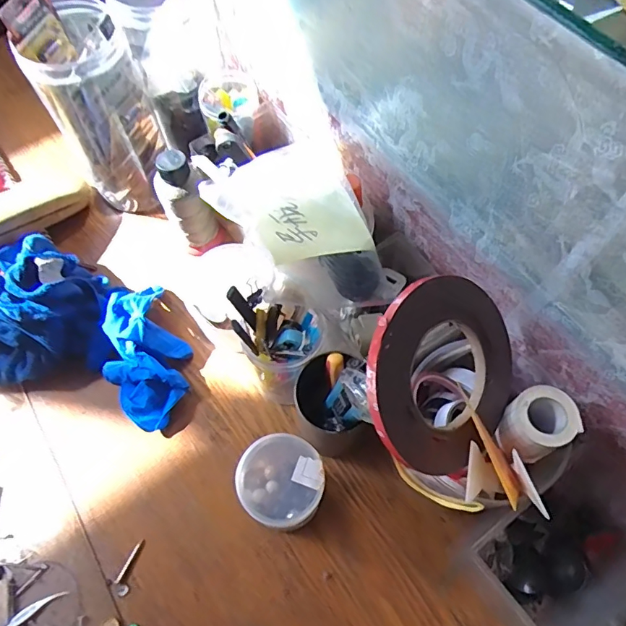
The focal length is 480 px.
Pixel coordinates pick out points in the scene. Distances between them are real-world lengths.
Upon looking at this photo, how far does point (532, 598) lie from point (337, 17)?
49.9 centimetres

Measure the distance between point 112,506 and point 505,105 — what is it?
0.460 meters

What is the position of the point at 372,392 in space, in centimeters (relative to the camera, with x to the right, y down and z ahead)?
(3.8, 5.1, 30.4)

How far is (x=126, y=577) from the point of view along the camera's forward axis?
41.6cm

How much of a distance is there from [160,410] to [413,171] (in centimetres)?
32.5

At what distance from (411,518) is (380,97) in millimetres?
371

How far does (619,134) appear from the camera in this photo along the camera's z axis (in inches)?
9.91

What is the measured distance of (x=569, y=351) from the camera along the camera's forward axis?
0.357m

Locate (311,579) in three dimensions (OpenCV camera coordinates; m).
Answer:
(-0.002, 0.235, 0.419)

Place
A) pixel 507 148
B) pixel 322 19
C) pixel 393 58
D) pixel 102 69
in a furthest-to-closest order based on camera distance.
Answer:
pixel 102 69 → pixel 322 19 → pixel 393 58 → pixel 507 148

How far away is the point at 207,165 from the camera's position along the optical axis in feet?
1.458

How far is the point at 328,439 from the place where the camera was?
18.22 inches

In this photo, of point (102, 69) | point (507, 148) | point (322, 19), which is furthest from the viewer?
point (102, 69)

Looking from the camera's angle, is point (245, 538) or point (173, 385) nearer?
point (245, 538)

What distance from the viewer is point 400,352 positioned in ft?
1.015

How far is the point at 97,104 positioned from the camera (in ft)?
1.586

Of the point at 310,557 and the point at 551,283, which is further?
the point at 310,557

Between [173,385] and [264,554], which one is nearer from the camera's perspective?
[264,554]

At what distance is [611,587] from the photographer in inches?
14.18

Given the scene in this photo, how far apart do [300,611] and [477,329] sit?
0.283 metres

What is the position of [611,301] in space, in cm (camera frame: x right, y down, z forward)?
(19.1, -0.7, 30.5)

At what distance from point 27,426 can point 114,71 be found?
1.186ft

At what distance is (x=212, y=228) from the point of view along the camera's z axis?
1.796ft
